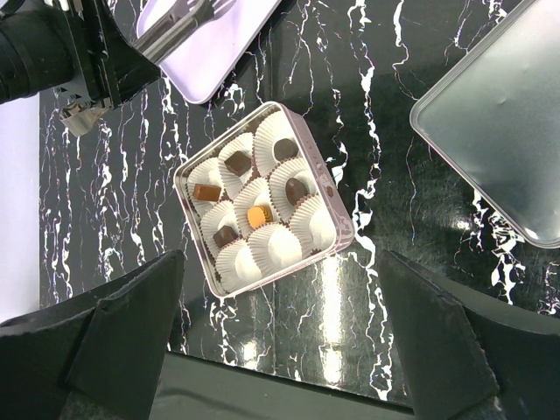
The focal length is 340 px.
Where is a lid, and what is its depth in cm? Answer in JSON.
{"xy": [488, 117], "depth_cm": 32.7}
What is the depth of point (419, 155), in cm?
35.8
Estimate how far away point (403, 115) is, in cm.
36.7
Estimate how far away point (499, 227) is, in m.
0.323
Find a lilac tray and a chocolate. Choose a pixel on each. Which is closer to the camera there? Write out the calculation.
Lilac tray: at (199, 66), depth ≈ 50.8 cm
Chocolate: at (238, 164), depth ≈ 44.5 cm
Depths: 44.5 < 50.8
Answer: chocolate
